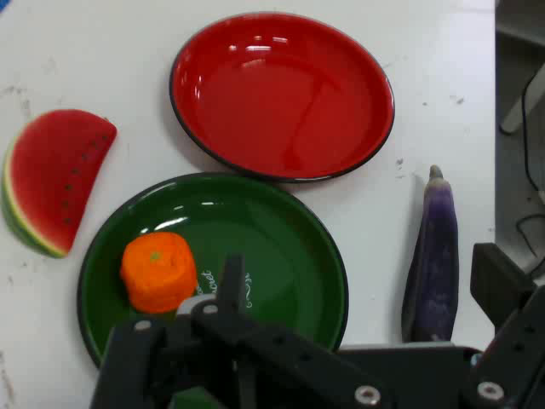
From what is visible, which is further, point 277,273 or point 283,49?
point 283,49

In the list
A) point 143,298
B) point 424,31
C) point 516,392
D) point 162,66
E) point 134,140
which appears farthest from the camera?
point 424,31

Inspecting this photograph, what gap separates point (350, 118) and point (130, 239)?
0.276 m

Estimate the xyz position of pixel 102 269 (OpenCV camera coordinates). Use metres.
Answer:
(-0.142, 0.055, 0.433)

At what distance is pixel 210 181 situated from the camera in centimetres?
48.5

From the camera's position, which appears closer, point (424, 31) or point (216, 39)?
point (216, 39)

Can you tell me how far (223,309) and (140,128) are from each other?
17.01 inches

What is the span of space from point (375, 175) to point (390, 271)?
109mm

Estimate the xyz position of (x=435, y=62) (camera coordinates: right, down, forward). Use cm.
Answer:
(20.5, -17.8, 65.3)

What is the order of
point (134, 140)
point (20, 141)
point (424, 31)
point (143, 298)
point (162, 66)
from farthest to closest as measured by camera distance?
point (424, 31), point (162, 66), point (134, 140), point (20, 141), point (143, 298)

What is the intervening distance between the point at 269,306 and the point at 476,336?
0.619 feet

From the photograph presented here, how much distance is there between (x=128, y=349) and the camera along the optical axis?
0.117 m

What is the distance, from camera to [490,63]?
2.193 feet

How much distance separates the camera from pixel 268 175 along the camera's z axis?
493 mm

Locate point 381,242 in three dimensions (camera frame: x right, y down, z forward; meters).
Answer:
(0.106, 0.038, 0.503)

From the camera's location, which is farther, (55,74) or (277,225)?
(55,74)

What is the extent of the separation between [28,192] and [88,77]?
0.175 m

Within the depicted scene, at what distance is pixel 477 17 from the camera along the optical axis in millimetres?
715

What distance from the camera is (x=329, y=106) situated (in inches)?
22.99

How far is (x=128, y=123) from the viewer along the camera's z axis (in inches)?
21.10

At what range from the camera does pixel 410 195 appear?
0.538 metres

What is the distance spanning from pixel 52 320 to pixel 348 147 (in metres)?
0.331

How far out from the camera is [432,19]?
0.699 meters
